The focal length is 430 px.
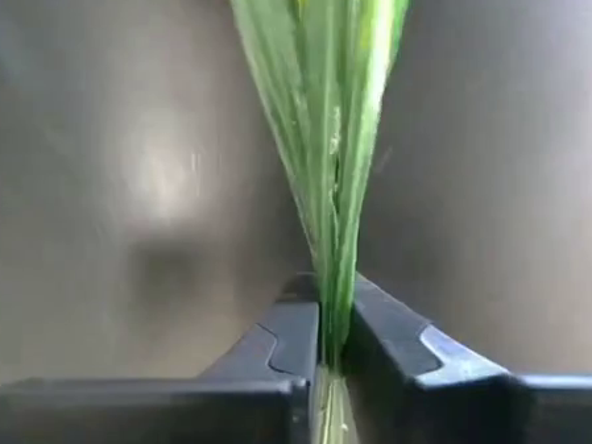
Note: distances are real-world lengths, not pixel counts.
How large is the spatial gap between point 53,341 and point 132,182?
0.061 m

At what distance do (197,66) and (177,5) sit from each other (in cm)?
2.0

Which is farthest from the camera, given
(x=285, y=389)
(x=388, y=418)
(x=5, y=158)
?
(x=5, y=158)

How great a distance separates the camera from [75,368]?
0.145 m

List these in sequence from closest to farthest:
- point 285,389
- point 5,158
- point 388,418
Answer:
point 285,389 → point 388,418 → point 5,158

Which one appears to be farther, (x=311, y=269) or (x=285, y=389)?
(x=311, y=269)

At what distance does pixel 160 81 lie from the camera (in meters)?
0.136

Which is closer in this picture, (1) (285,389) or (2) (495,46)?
(1) (285,389)

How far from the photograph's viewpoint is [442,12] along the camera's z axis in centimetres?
13.7

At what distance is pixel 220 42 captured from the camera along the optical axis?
0.443ft

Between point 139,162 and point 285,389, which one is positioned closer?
point 285,389

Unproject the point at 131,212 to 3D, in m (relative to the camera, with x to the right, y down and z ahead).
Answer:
(-0.054, -0.003, 0.139)

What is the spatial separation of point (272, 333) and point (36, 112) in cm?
11.6

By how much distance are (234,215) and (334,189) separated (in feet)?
0.167

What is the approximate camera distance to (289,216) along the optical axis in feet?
0.462

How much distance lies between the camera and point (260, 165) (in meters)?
0.136

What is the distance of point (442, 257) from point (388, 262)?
0.018 meters

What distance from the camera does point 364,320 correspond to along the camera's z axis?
78 millimetres

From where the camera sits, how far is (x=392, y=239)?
0.468 feet

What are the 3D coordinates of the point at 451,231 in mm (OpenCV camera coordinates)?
(52, 3, 143)

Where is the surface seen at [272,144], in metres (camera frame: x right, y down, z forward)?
(-0.008, -0.025, 0.138)

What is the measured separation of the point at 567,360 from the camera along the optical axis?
0.152 metres
